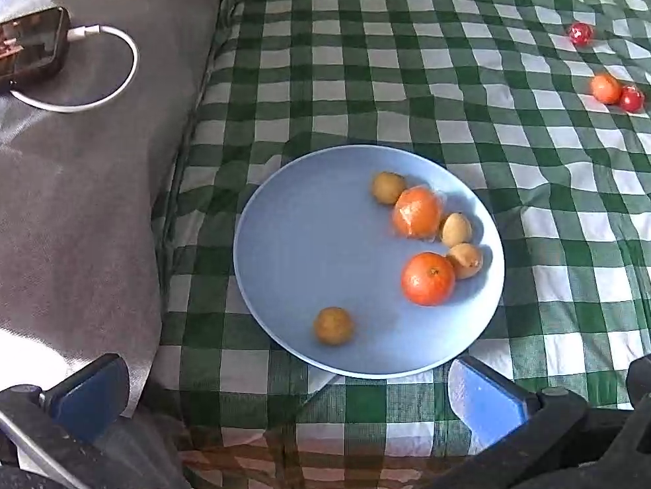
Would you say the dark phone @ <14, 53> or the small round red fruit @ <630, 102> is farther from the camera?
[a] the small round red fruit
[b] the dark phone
a
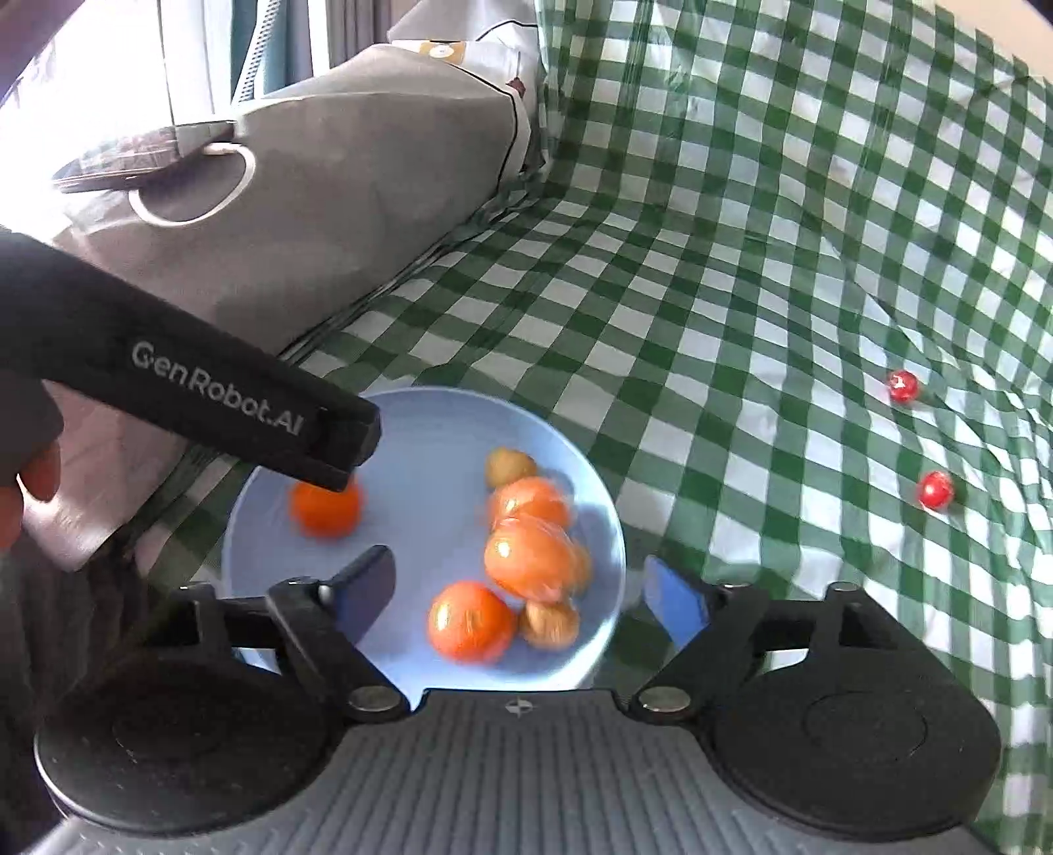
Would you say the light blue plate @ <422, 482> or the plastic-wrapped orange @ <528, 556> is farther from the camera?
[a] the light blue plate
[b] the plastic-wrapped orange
a
